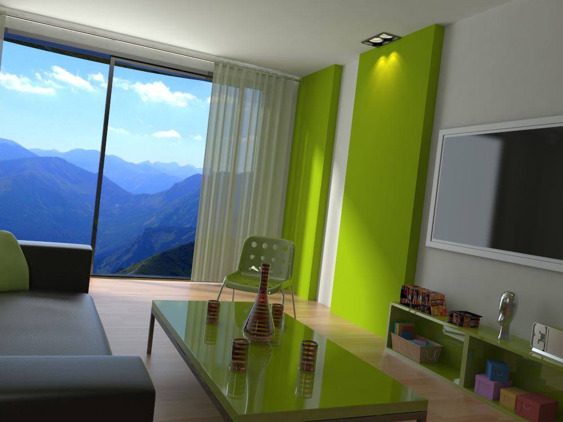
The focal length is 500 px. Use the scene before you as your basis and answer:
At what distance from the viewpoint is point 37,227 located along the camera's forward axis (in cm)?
1072

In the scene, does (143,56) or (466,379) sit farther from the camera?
(143,56)

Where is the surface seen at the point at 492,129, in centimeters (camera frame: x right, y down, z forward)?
(147, -57, 347)

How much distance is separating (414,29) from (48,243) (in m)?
3.31

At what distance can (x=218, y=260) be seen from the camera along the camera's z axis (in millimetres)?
5900

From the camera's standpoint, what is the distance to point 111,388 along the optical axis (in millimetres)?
1082

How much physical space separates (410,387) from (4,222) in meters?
9.86

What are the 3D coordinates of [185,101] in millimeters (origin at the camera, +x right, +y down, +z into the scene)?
(-2255, -2578, 11689)

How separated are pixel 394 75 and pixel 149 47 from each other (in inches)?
105

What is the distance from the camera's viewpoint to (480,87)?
144 inches

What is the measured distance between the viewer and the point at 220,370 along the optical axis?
6.73 feet

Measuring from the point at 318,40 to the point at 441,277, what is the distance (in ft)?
8.18

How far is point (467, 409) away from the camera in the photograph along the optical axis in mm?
2856

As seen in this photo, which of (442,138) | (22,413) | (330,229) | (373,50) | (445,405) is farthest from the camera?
(330,229)

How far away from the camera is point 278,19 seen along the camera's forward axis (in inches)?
170

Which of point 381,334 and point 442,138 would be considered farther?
point 381,334

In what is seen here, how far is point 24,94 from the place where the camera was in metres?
10.4

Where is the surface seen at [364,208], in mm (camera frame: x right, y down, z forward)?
(786, -24, 4680)

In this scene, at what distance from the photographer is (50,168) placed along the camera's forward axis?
10.8 metres

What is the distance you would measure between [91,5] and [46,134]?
23.0 feet

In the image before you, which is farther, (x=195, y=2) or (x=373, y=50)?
(x=373, y=50)

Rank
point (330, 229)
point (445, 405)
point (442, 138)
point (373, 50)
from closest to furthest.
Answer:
point (445, 405) → point (442, 138) → point (373, 50) → point (330, 229)

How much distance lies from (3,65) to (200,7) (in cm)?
782
